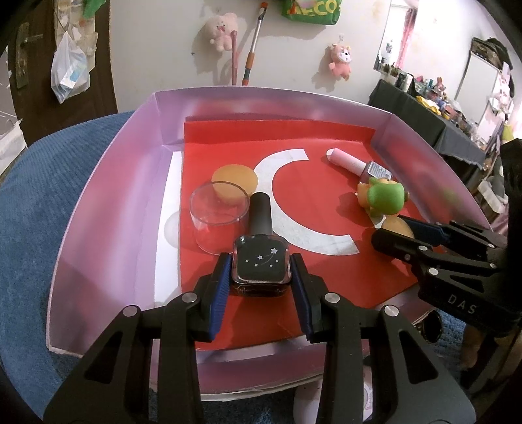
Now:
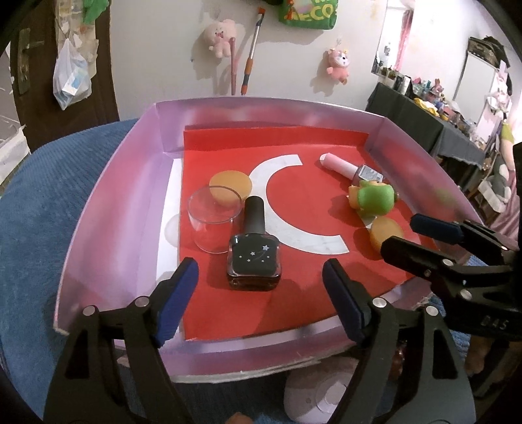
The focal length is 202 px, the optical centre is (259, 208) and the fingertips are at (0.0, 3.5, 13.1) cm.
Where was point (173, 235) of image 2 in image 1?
[172, 235]
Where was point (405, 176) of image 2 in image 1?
[412, 174]
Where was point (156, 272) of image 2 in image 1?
[154, 274]
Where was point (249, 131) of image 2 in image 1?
[253, 124]
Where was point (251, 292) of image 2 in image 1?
[257, 298]
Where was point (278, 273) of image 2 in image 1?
[288, 279]
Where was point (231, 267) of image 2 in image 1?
[236, 271]
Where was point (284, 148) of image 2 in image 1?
[290, 142]
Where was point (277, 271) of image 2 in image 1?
[287, 277]
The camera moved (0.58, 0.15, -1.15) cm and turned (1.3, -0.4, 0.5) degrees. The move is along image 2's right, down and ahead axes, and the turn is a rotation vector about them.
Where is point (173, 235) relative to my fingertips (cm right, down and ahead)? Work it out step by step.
Match in image 1: (172, 235)
Lens distortion: small
Corrected for the turn = (172, 235) rotated by (-1.3, 0.4, -0.5) degrees = (174, 240)
Shift in y = 240 − 235 = 5 px, too small to triangulate
Estimated depth ≈ 15.0 cm
Right of the camera ≈ -6.9 cm
Down from the camera ≈ 2.2 cm
Offset = (right, down, depth) − fingertips = (-6.9, 2.2, 15.0) − (0.0, 3.5, 13.1) = (-6.9, -1.3, 1.9) cm
If I closed now, would that point be between the fingertips? no
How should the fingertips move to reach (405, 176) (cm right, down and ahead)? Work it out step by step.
Match in image 1: (412, 174)
Lens distortion: too large to triangulate
Estimated depth ≈ 21.7 cm
Right of the camera ≈ 19.6 cm
Down from the camera ≈ -4.4 cm
Offset = (right, down, depth) − fingertips = (19.6, -4.4, 21.7) − (0.0, 3.5, 13.1) = (19.6, -7.9, 8.6) cm
If I closed now, would that point be between the fingertips? no
